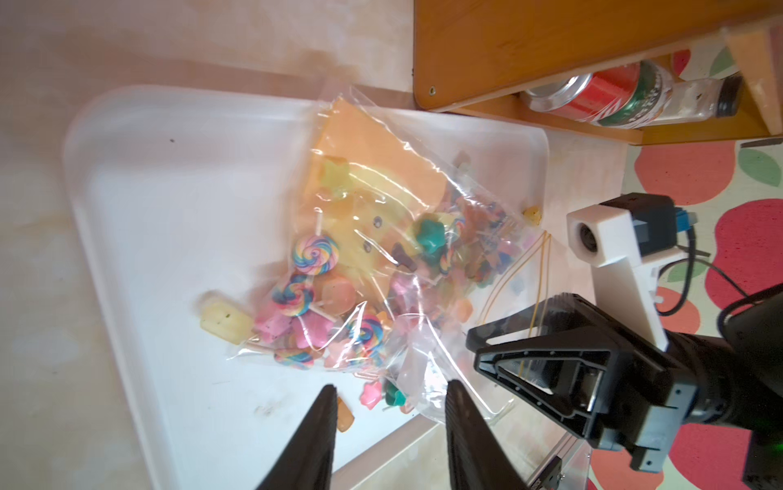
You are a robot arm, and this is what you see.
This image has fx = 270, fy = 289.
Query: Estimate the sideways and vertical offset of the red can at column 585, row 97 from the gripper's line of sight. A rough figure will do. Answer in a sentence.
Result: Shift it 16 cm to the right and 8 cm up.
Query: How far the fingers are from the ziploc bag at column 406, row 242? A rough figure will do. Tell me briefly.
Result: 12 cm from the fingertips.
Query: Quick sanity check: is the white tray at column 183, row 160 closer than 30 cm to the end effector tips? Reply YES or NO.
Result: YES
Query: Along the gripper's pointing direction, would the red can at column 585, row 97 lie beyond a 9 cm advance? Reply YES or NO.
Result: YES
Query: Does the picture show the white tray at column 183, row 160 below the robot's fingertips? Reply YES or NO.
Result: NO.
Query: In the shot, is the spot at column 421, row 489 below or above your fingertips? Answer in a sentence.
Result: The spot at column 421, row 489 appears below the fingertips in the shot.
